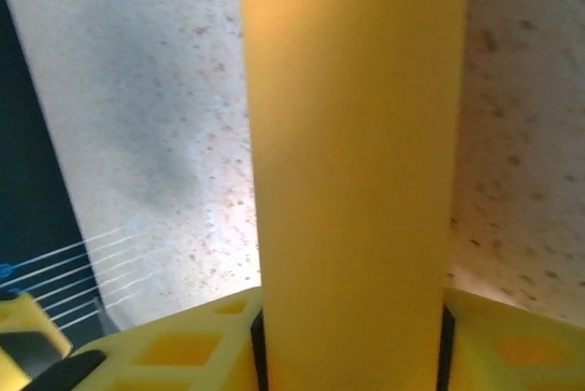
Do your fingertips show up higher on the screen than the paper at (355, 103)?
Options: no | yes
no
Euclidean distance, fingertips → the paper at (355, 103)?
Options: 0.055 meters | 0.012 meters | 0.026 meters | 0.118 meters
0.055 meters
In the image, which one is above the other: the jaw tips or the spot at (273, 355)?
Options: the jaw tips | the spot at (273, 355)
the jaw tips
